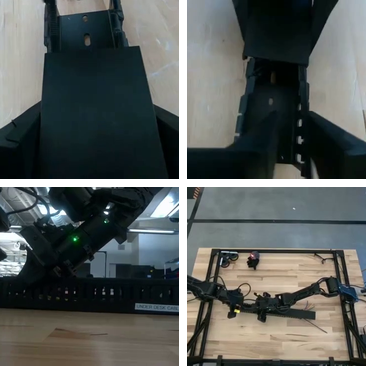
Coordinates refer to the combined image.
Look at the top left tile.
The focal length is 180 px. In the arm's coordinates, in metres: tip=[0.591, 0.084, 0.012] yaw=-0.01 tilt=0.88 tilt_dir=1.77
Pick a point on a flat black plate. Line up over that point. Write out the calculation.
Flat black plate: pixel (92, 90)
Spot straight below the gripper: (95, 109)
Gap right in the picture ≈ 0.003 m
Gap up in the picture ≈ -0.001 m
Picture right, in the arm's axes = (cos(yaw), sin(yaw)) = (cos(-0.01), sin(-0.01)) = (1.000, -0.010)
Picture up, in the arm's axes = (-sin(yaw), cos(yaw)) = (0.010, 1.000)
Move = gap right × picture right + gap up × picture up = 0.003 × (1.000, -0.010) + (-0.001) × (0.010, 1.000) = (0.003, -0.001) m
New position = tip + move = (0.591, 0.084) + (0.003, -0.001) = (0.594, 0.083) m
Length of the move = √(0.003² + (-0.001)²) = 0.003 m
Lined up already (within 0.02 m)? 0.003 < 0.02, so yes
